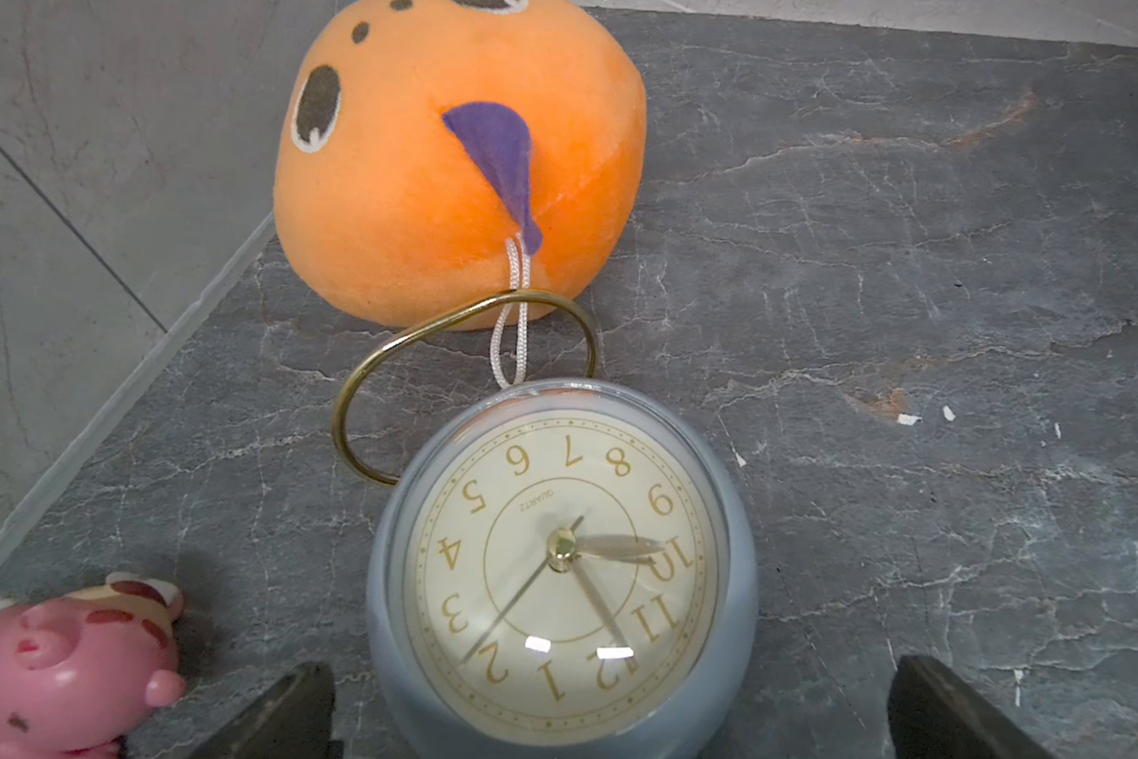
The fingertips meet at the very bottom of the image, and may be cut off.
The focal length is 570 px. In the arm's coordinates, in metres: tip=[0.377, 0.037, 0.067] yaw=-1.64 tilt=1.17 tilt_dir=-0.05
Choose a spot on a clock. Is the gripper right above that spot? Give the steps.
Clock: pixel (561, 584)
Where the gripper would land: (616, 720)
Offset right in the image ≈ -0.012 m
Offset up in the image ≈ 0.023 m
Image right, in the arm's axes = (cos(yaw), sin(yaw)) = (cos(-1.64), sin(-1.64)) = (-0.069, -0.998)
Image up, in the arm's axes = (-sin(yaw), cos(yaw)) = (0.998, -0.069)
Move = offset right · image right + offset up · image up = -0.012 · (-0.069, -0.998) + 0.023 · (0.998, -0.069) = (0.024, 0.010) m
Target = tip + move = (0.377, 0.037) + (0.024, 0.010) = (0.401, 0.047) m
Length of the move = √(0.024² + 0.010²) = 0.026 m
Lined up (within 0.02 m)? 0.026 ≥ 0.02, so no
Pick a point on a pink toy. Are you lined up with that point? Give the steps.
Pink toy: pixel (40, 690)
Where the gripper would land: (616, 720)
Offset right in the image ≈ -0.124 m
Offset up in the image ≈ 0.008 m
Image right, in the arm's axes = (cos(yaw), sin(yaw)) = (cos(-1.64), sin(-1.64)) = (-0.069, -0.998)
Image up, in the arm's axes = (-sin(yaw), cos(yaw)) = (0.998, -0.069)
Move = offset right · image right + offset up · image up = -0.124 · (-0.069, -0.998) + 0.008 · (0.998, -0.069) = (0.017, 0.123) m
Target = tip + move = (0.377, 0.037) + (0.017, 0.123) = (0.394, 0.160) m
Length of the move = √(0.017² + 0.123²) = 0.124 m
Lined up (within 0.02 m)? 0.124 ≥ 0.02, so no
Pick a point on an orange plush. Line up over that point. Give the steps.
Orange plush: pixel (455, 161)
Where the gripper would land: (616, 720)
Offset right in the image ≈ -0.039 m
Offset up in the image ≈ 0.110 m
Image right, in the arm's axes = (cos(yaw), sin(yaw)) = (cos(-1.64), sin(-1.64)) = (-0.069, -0.998)
Image up, in the arm's axes = (-sin(yaw), cos(yaw)) = (0.998, -0.069)
Move = offset right · image right + offset up · image up = -0.039 · (-0.069, -0.998) + 0.110 · (0.998, -0.069) = (0.112, 0.031) m
Target = tip + move = (0.377, 0.037) + (0.112, 0.031) = (0.489, 0.068) m
Length of the move = √(0.112² + 0.031²) = 0.116 m
Lined up before moving (within 0.02 m)? 0.116 ≥ 0.02, so no
